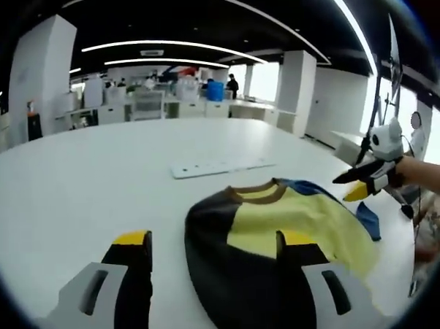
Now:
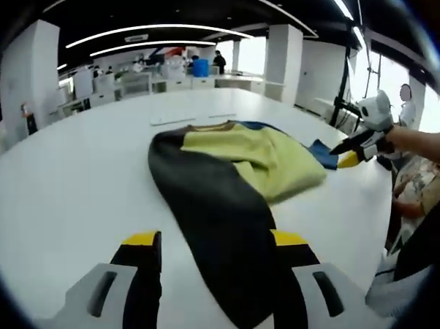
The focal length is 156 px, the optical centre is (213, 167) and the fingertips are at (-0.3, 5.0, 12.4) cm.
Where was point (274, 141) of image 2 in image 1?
[333, 218]
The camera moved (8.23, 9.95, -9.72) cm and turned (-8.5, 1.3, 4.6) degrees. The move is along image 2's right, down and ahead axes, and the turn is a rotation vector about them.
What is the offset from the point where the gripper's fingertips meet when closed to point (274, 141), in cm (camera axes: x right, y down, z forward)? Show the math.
Same point in image 1: (333, 218)
Lens distortion: too large to triangulate
Depth ≈ 32.0 cm
Right of the camera ≈ 13.3 cm
Down from the camera ≈ -5.8 cm
From the fingertips = (right, down, depth) − fingertips = (13.3, -5.8, 32.0) − (-0.3, 5.0, 12.4) = (13.6, -10.8, 19.6) cm
Between the fingers? no
